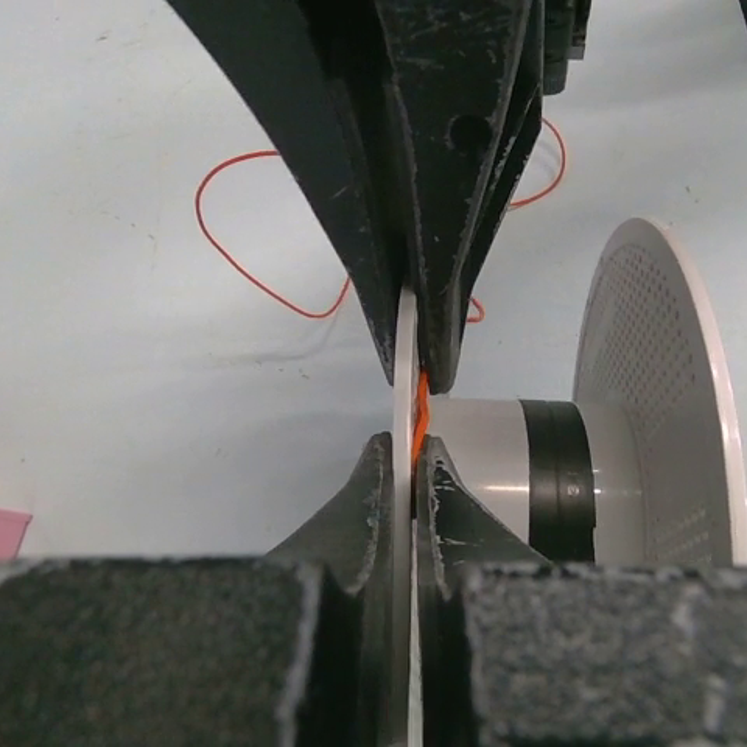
the grey perforated spool left/right of gripper ... right
gripper advance to level with the grey perforated spool ... 2.9 centimetres
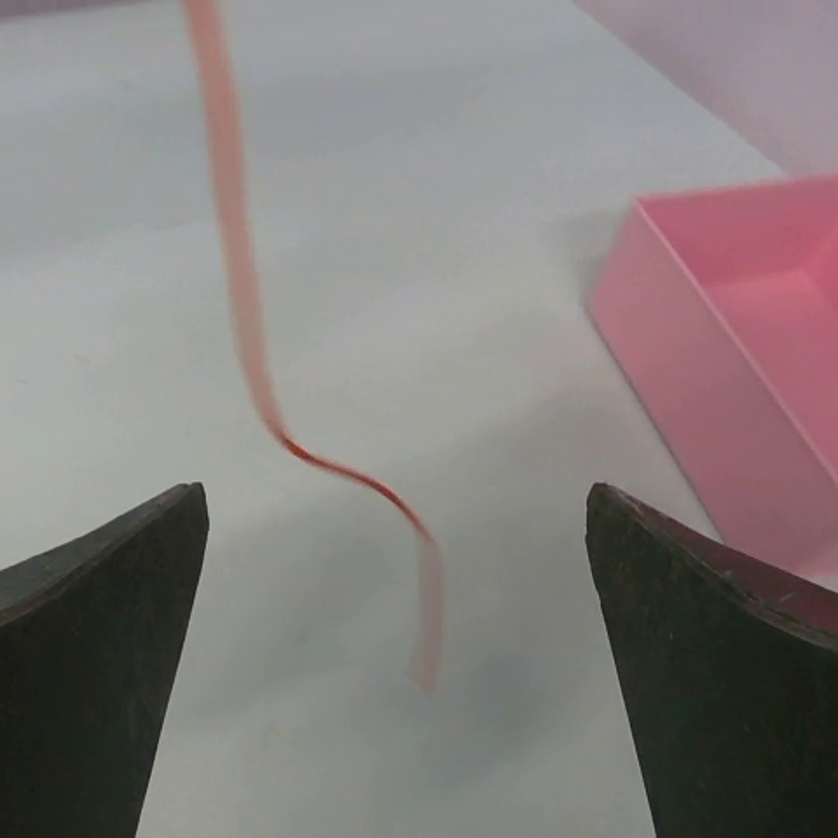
the pink box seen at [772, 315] left/right of gripper ... right
gripper advance to level with the pink box ... 20.2 centimetres
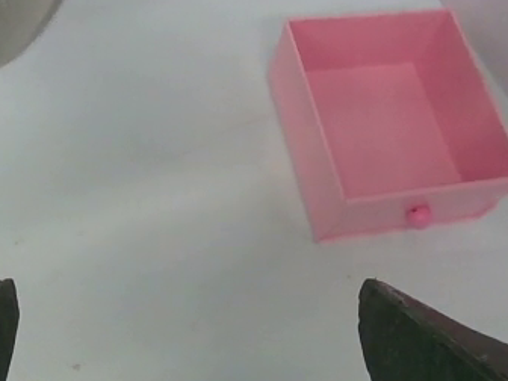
the pink box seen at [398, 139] left/right of gripper ... right
gripper advance to level with the pink box ... 30.4 centimetres
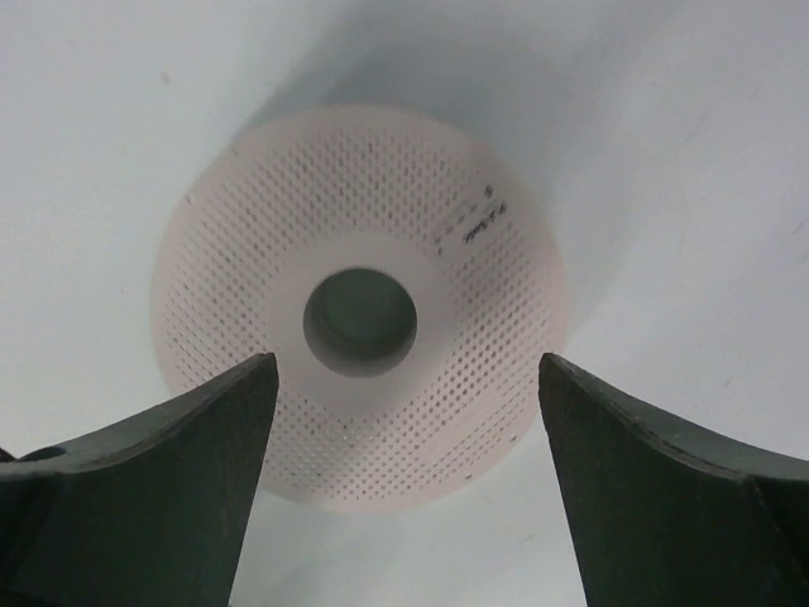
the grey perforated spool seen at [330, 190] left/right of gripper ... left
gripper advance to level with the grey perforated spool ... 10.0 centimetres
